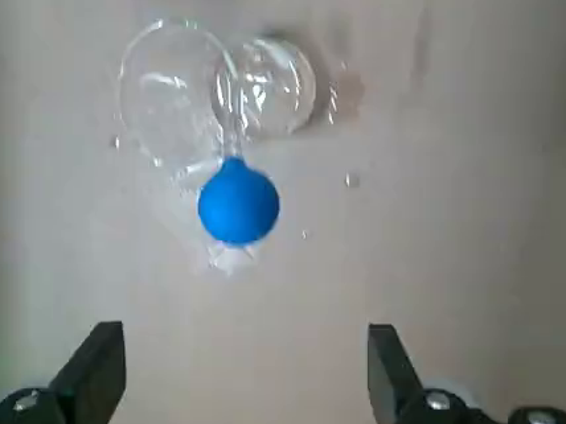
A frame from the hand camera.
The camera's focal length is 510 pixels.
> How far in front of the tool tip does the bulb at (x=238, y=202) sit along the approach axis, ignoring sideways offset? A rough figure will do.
2 in
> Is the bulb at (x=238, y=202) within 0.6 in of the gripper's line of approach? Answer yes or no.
No
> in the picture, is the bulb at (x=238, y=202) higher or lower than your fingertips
Higher
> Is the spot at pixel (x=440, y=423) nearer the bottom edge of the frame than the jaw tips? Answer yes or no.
Yes
